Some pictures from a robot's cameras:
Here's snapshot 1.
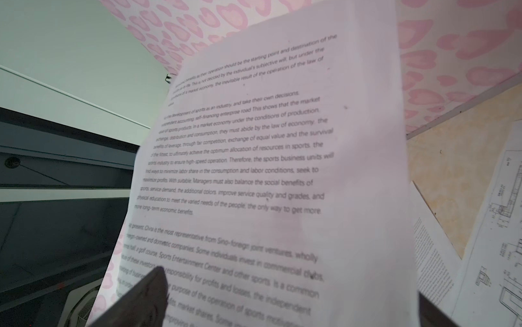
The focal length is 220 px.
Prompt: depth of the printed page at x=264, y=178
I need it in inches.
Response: 4.9

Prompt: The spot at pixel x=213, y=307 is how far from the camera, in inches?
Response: 4.7

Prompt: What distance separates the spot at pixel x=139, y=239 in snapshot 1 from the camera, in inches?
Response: 6.2

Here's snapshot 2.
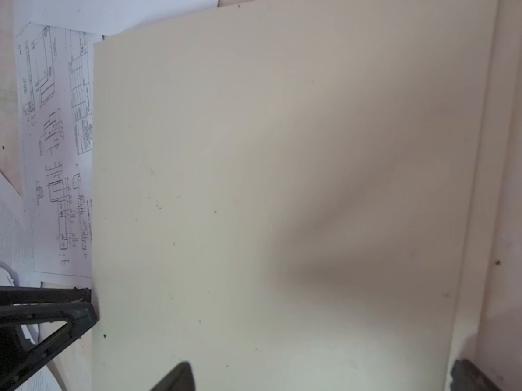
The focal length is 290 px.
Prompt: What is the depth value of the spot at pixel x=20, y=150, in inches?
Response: 16.4

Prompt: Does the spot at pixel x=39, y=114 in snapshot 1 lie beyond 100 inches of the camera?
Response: Nope

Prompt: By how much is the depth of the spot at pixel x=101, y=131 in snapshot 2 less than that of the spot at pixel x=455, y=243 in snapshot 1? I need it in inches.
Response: 4.4

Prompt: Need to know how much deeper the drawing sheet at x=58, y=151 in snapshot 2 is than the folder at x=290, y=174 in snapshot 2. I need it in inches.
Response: 8.3

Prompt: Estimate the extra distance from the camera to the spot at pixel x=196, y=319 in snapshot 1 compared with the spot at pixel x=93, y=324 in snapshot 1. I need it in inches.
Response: 2.2

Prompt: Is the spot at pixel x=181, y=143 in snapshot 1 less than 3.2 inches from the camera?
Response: Nope

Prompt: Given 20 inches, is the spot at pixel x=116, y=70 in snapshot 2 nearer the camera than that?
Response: Yep

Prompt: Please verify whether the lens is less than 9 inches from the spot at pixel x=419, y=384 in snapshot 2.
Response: Yep

